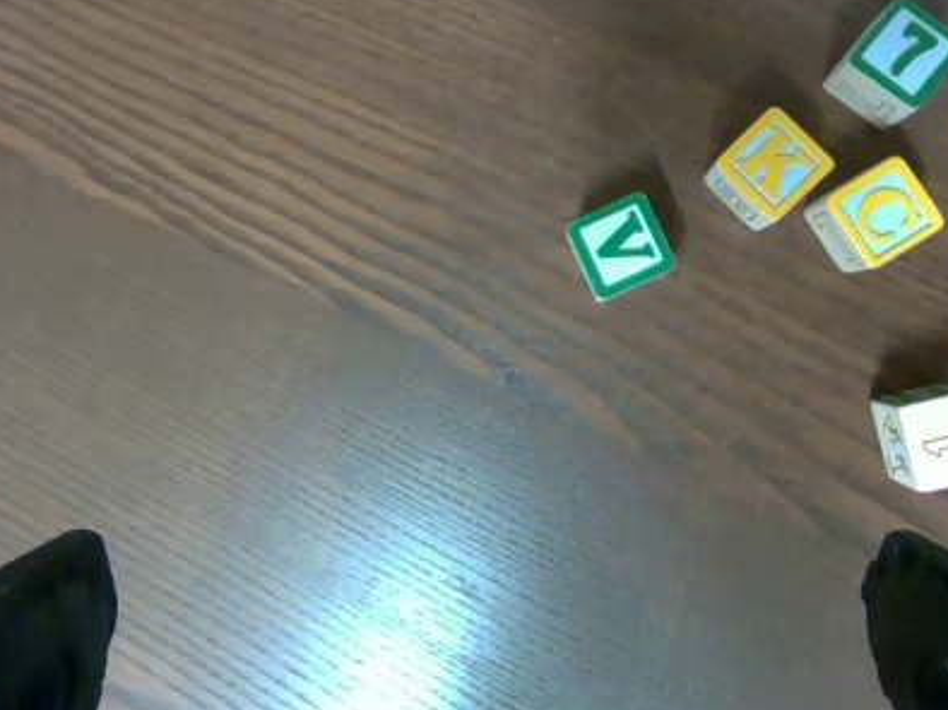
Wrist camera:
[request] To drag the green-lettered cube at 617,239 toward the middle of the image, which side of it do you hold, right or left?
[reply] left
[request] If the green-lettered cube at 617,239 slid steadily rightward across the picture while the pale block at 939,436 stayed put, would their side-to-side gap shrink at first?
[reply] yes
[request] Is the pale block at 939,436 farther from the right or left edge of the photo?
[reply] left
